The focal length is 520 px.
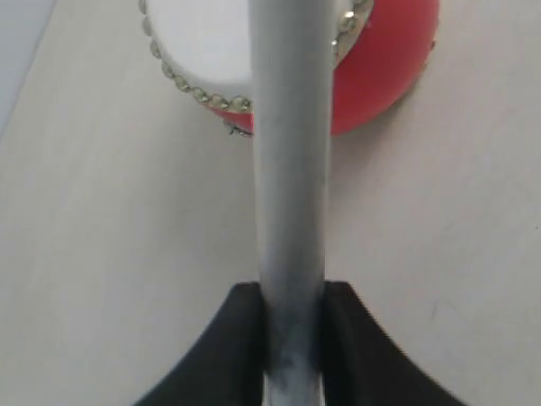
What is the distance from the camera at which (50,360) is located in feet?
1.52

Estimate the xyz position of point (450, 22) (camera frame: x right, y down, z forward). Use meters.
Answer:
(0.096, -0.096, 0.272)

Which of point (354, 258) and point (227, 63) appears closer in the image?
point (227, 63)

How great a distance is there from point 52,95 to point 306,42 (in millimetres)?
429

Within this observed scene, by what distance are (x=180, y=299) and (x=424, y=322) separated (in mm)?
177

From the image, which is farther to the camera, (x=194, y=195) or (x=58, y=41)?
(x=58, y=41)

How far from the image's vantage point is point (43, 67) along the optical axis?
1.509 ft

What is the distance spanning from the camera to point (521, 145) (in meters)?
0.26

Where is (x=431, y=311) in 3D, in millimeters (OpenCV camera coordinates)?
(87, 58, 283)

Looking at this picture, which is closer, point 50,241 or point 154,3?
point 154,3

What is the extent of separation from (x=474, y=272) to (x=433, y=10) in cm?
13.3

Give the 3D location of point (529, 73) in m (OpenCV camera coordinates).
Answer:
(0.128, -0.064, 0.253)

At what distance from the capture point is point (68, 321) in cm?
45.0

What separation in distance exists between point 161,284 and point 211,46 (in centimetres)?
21.7

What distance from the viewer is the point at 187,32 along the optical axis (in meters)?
0.23

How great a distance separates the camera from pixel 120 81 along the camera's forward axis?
1.342ft

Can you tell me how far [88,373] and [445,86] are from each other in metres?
0.35

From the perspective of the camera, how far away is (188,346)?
0.38 m

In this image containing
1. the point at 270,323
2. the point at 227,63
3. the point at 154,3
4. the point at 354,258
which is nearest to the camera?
the point at 270,323

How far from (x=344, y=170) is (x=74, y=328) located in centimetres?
27.7

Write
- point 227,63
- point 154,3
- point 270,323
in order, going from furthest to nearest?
point 154,3 > point 227,63 > point 270,323

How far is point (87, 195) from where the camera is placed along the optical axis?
0.43m

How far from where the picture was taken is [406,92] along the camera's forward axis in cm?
28.6
